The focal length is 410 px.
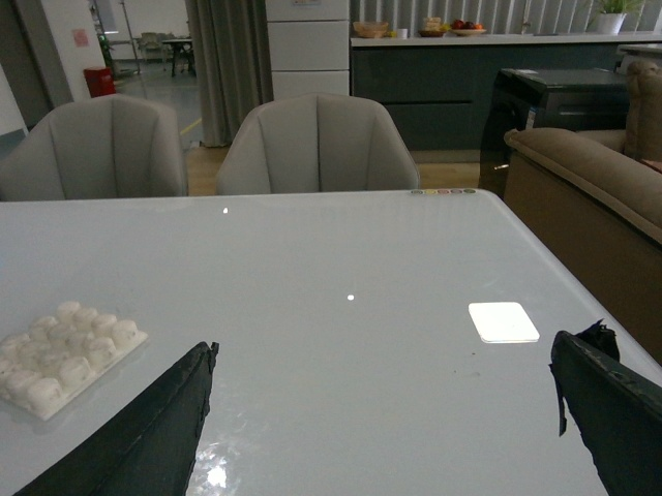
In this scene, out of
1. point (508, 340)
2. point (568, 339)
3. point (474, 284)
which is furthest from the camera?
point (474, 284)

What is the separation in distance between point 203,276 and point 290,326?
0.606 feet

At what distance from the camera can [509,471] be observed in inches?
13.58

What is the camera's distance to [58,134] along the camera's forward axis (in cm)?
100.5

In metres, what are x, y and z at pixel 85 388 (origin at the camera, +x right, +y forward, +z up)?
(-0.252, 0.418, -0.139)

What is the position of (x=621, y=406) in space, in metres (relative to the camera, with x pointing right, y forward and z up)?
(0.055, 0.077, -0.029)

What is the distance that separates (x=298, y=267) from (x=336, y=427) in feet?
0.972

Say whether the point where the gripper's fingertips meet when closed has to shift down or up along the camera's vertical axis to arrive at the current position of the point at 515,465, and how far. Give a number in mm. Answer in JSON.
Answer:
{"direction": "down", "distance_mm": 160}

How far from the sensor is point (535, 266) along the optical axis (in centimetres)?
62.7

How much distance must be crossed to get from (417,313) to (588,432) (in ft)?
1.486

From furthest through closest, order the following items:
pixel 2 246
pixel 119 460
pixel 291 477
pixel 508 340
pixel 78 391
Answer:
pixel 2 246 > pixel 508 340 > pixel 78 391 > pixel 291 477 > pixel 119 460

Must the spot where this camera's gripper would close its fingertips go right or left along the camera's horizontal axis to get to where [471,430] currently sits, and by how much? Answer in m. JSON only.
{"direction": "right", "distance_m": 0.122}

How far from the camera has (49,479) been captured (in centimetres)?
6.1

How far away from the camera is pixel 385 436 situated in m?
0.377

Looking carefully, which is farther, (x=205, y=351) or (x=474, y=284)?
(x=474, y=284)

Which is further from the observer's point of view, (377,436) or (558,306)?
(558,306)

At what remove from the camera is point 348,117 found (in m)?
0.998

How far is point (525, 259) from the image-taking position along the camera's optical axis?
646 mm

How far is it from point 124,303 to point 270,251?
0.758 ft

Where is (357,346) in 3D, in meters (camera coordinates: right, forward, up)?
(0.030, 0.481, -0.110)

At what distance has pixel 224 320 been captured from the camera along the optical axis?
525 mm

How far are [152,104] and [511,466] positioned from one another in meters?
1.025

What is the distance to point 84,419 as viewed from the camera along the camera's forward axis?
1.290 ft

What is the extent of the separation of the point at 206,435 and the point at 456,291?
14.52 inches

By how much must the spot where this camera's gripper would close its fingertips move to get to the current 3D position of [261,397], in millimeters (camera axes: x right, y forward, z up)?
(-79, 316, -124)

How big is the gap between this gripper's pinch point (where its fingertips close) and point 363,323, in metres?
0.424

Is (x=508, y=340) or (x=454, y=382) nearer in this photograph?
(x=454, y=382)
